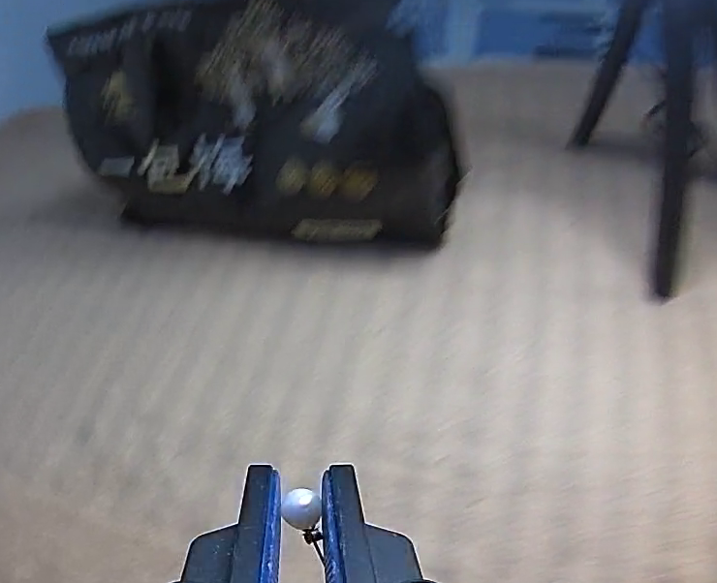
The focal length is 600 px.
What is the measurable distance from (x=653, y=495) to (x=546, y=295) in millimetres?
113

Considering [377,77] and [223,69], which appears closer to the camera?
[377,77]

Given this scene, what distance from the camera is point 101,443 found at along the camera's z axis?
0.271 metres

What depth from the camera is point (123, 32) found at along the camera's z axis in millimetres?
297

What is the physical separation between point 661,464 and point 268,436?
6.71 inches

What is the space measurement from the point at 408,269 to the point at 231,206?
0.366 feet

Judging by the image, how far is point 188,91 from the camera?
30.9 centimetres

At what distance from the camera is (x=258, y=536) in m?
0.092

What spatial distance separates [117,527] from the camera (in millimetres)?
238

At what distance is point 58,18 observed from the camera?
0.610 m

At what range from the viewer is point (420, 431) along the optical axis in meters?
0.247

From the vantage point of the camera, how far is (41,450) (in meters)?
0.273

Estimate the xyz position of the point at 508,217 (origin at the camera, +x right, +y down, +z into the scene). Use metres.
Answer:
(0.085, -0.042, 0.328)

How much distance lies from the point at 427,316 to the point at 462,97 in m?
0.211

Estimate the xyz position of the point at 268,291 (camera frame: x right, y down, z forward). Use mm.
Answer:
(-49, 0, 322)

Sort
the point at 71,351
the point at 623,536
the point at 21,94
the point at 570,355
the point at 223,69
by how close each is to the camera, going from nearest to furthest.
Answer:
1. the point at 623,536
2. the point at 570,355
3. the point at 223,69
4. the point at 71,351
5. the point at 21,94

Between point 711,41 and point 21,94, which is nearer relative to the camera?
point 711,41

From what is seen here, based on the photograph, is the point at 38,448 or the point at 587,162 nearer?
the point at 38,448

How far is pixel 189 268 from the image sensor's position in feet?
1.146

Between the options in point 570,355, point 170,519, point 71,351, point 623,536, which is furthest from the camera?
point 71,351

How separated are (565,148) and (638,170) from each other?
0.050 meters

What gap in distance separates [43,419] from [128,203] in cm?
16.1

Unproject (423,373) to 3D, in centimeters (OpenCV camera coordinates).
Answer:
(3.0, 3.7, 26.7)
